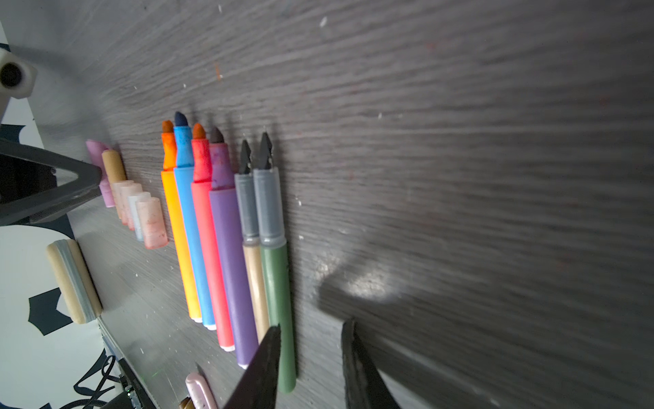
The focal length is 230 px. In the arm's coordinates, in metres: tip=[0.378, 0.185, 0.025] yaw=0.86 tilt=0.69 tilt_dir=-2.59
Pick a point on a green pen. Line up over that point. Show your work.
Green pen: pixel (278, 284)
Going straight down, the gripper lands at: (324, 324)
Offset right in the picture ≈ -0.019 m
Offset up in the picture ≈ 0.017 m
Picture right, in the arm's axes = (cos(yaw), sin(yaw)) = (cos(0.86), sin(0.86)) = (0.652, 0.758)
Picture up, in the arm's axes = (-sin(yaw), cos(yaw)) = (-0.758, 0.652)
Move = offset right × picture right + offset up × picture up = -0.019 × (0.652, 0.758) + 0.017 × (-0.758, 0.652) = (-0.025, -0.003) m
Target = tip + move = (0.378, 0.185) + (-0.025, -0.003) = (0.353, 0.182) m
Length of the move = √((-0.025)² + (-0.003)²) = 0.025 m
Lined up already (within 0.02 m)? 0.025 ≥ 0.02, so no
